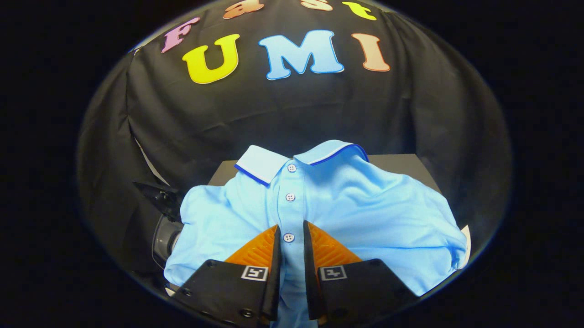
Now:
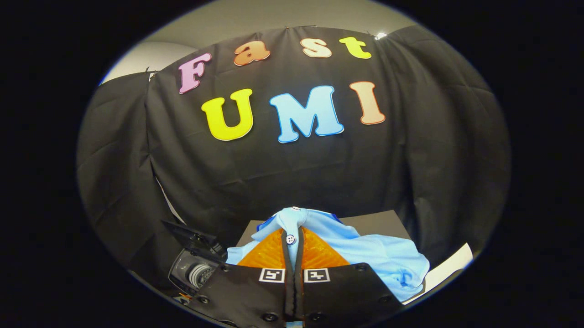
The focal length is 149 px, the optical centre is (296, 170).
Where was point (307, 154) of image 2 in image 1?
[300, 92]
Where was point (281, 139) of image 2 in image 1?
[270, 76]
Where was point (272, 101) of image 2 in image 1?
[261, 42]
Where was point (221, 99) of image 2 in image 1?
[205, 46]
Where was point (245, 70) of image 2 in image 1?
[234, 21]
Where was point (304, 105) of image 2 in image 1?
[298, 45]
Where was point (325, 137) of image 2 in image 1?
[322, 75]
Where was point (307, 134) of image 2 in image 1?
[301, 71]
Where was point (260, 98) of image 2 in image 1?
[248, 40]
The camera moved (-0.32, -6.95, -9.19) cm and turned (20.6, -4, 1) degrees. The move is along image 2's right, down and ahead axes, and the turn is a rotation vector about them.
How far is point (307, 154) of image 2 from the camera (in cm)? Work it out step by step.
Match in image 1: (300, 92)
Lens distortion: too large to triangulate
Depth by eye ~ 78.1 cm
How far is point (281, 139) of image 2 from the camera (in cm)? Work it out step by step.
Match in image 1: (270, 76)
Lens distortion: too large to triangulate
Depth by eye ~ 77.2 cm
